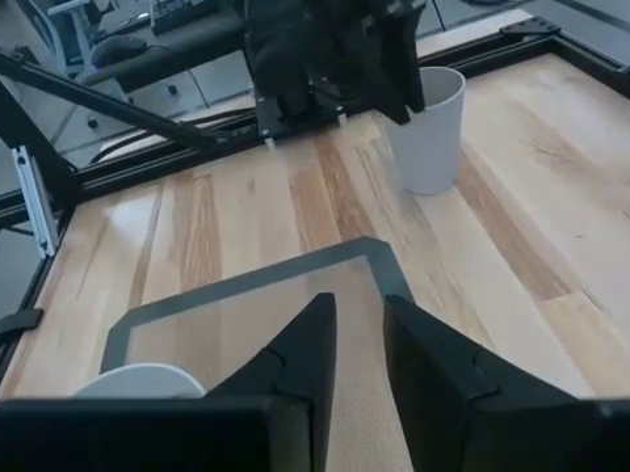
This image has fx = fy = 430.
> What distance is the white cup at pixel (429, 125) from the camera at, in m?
0.370 metres
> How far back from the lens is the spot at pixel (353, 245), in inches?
16.7 inches
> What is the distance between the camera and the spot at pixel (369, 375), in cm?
32.3 centimetres
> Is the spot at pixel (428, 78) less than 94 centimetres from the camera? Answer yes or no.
yes
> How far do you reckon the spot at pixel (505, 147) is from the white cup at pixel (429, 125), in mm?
152 millimetres
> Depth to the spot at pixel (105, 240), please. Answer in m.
0.552 metres
